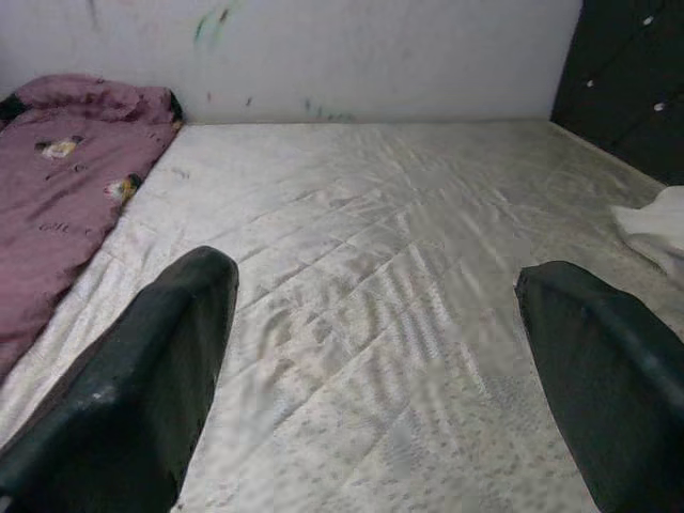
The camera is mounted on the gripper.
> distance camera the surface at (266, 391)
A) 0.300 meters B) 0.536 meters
B
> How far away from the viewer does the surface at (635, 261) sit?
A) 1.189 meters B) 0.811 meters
B
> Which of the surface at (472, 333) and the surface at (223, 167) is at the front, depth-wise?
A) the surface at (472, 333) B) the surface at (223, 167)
A
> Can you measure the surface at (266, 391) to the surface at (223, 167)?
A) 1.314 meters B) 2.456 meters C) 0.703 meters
C
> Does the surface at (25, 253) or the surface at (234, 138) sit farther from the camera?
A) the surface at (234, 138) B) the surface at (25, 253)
A
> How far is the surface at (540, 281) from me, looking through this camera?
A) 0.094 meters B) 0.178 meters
A
